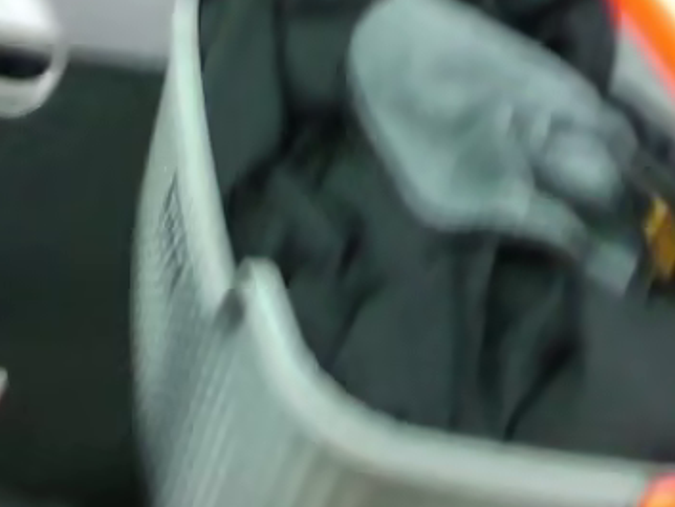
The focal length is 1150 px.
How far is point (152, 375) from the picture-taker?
0.548m

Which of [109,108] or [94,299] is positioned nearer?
[94,299]

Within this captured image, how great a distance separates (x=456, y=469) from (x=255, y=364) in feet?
0.288

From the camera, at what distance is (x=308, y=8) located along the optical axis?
58.6cm

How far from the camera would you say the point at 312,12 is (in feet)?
1.911

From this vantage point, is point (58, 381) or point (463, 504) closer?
point (463, 504)

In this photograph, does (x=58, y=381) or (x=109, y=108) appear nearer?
(x=58, y=381)

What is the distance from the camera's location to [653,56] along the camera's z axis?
2.043 feet

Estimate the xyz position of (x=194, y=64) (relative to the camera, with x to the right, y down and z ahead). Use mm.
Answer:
(-65, -85, 522)

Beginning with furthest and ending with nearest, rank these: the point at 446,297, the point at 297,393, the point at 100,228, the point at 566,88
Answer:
the point at 100,228, the point at 566,88, the point at 446,297, the point at 297,393

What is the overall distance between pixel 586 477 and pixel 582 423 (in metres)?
0.042

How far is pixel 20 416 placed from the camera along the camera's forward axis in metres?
0.560

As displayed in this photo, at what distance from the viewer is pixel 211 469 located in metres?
0.470

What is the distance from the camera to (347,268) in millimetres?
479

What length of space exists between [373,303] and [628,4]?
0.941ft

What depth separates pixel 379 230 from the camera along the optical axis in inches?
19.21

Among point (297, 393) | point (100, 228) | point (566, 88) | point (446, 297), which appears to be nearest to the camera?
point (297, 393)

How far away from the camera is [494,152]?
20.06 inches

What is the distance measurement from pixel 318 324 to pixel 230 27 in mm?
167

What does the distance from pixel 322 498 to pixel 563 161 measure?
0.634 feet

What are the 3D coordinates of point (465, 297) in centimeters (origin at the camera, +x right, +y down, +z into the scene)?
(5.1, 1.7, 45.7)

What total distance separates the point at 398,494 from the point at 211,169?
16.5cm

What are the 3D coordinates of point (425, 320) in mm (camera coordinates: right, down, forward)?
(34, 26, 449)
